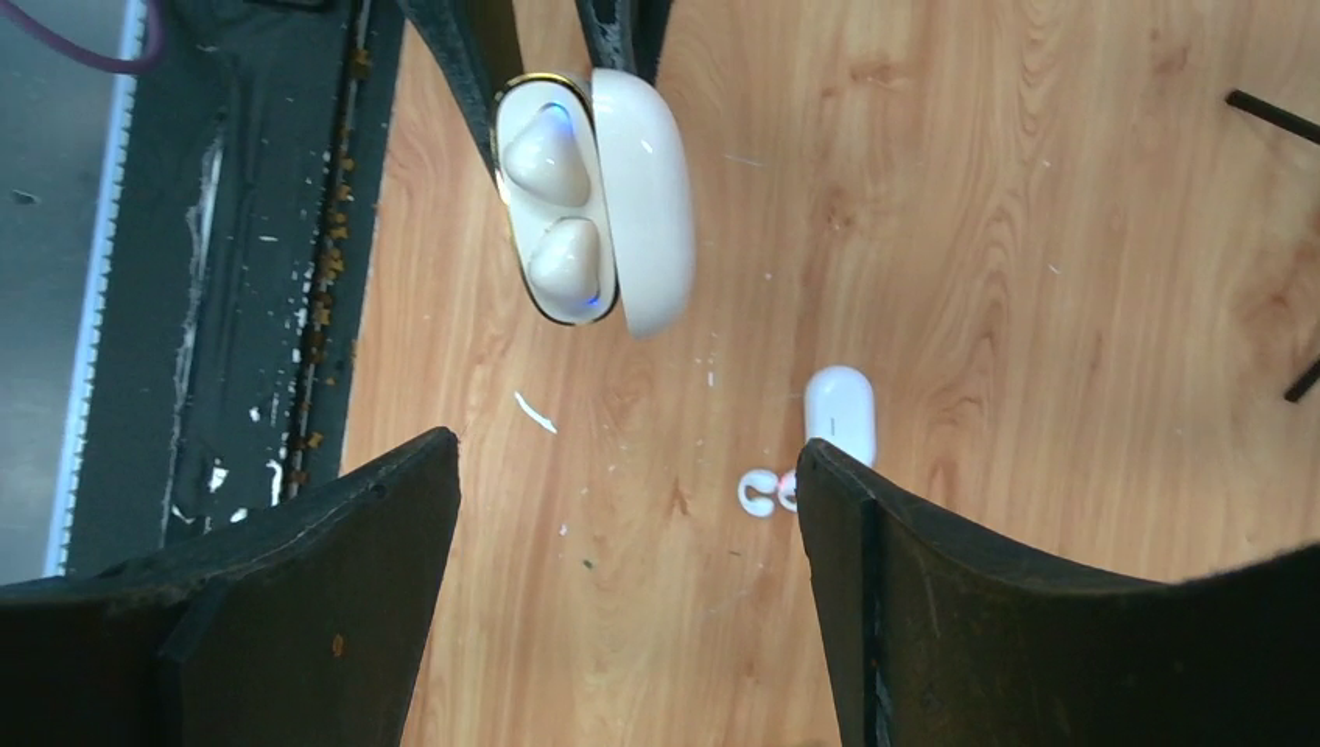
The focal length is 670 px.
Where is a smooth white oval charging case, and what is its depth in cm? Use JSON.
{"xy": [565, 136], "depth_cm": 12.7}
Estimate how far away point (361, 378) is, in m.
0.398
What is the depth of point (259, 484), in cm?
39.7
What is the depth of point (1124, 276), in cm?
40.5
